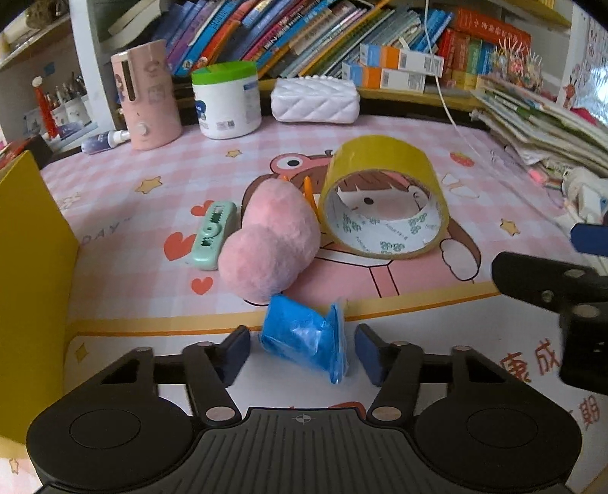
<question>How far is the white green-lidded tub seen at (227, 100) from me, looking through this camera? A rough figure will do.</question>
<answer>305 mm</answer>
<question>Is the white quilted purse seen at (315, 100) or is the pink plush toy seen at (270, 241) the farther one from the camera?</question>
<answer>the white quilted purse</answer>
<question>Depth estimate for the yellow tape roll seen at (384, 198), please. A rough figure will do.</question>
<answer>260 mm</answer>
<question>Could you estimate how far the pink canister seen at (146, 95) is from the camera? A rough figure will do.</question>
<answer>290 mm</answer>
<question>farther from camera: the blue plastic packet seen at (306, 342) or the mint green correction-tape dispenser seen at (213, 235)?</question>
<answer>the mint green correction-tape dispenser</answer>
<question>I wonder if pixel (498, 217) is further away from the camera than pixel (315, 298).</question>
<answer>yep</answer>
<question>Depth estimate for pixel (295, 128), please. A rough figure will do.</question>
<answer>368 mm</answer>
<question>What's the range from the camera to pixel (252, 46)? A rough figure will do.</question>
<answer>382 mm</answer>
